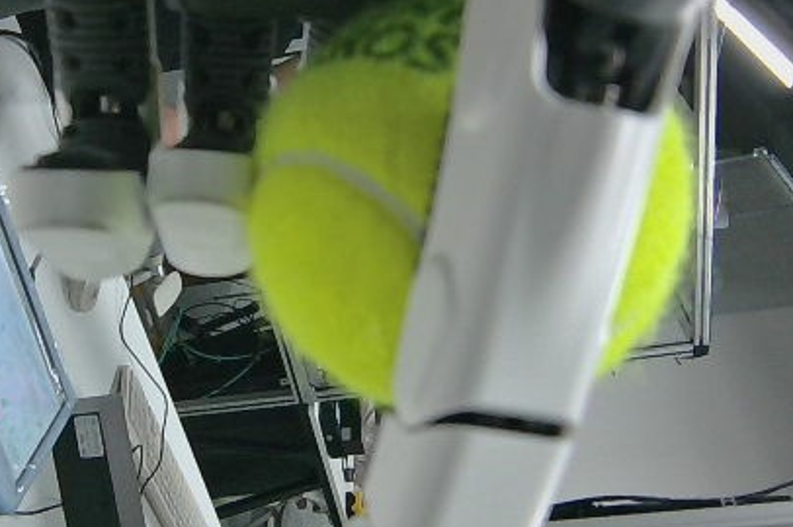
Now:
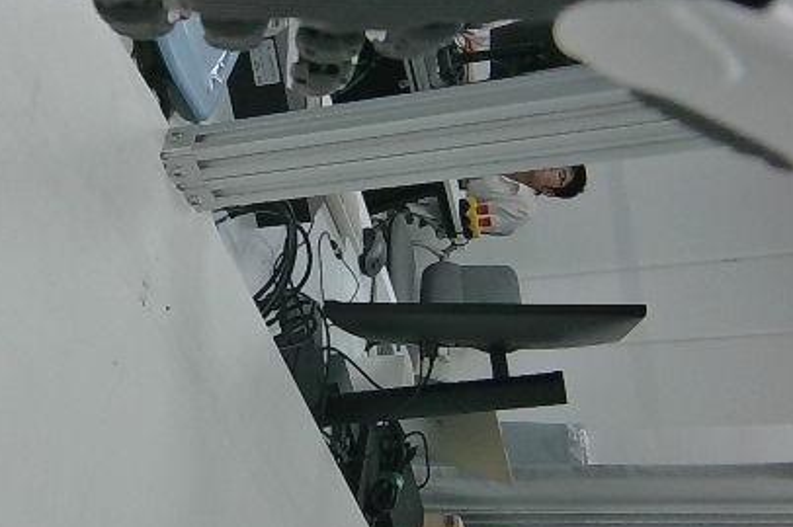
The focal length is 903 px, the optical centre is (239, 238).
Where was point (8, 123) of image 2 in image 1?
out of view
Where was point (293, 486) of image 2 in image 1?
out of view
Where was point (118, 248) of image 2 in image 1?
out of view
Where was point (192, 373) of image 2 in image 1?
out of view
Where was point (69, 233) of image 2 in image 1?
out of view
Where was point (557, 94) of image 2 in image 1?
out of view
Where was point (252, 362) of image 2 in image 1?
out of view
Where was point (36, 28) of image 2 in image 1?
out of view
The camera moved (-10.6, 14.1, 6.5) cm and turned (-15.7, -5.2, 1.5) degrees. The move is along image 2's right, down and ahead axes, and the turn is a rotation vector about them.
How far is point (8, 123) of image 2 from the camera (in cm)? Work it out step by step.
Match in image 1: out of view, so can't triangulate
Depth by eye ≈ 49.2 cm
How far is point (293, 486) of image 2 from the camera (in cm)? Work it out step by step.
Match in image 1: out of view, so can't triangulate
Depth by eye ≈ 89.2 cm
